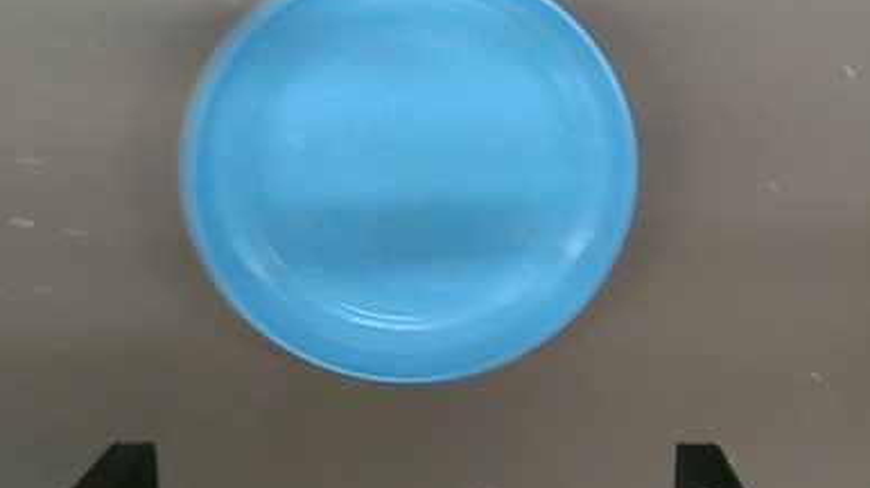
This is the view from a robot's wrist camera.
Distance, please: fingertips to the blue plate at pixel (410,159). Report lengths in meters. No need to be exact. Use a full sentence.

Distance from the claw tips to the blue plate at pixel (410,159) is estimated at 0.25m.

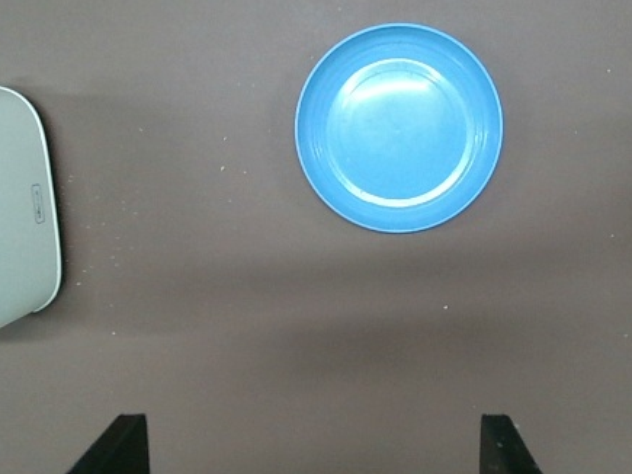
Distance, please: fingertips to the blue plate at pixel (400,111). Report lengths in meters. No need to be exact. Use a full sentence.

Distance from the claw tips to the blue plate at pixel (400,111) is estimated at 0.42m.

